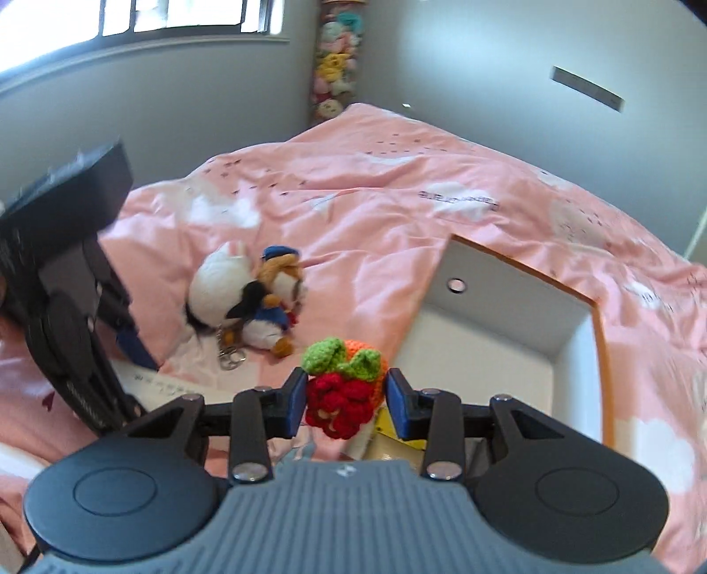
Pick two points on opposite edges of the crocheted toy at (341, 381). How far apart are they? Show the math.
Real span ≈ 4.3 cm
Edges: (333, 438), (348, 340)
Span in the image = √((348 − 333)² + (438 − 340)²) = 99 px
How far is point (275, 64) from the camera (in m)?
1.523
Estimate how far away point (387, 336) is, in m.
0.387
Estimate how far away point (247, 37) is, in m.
1.270
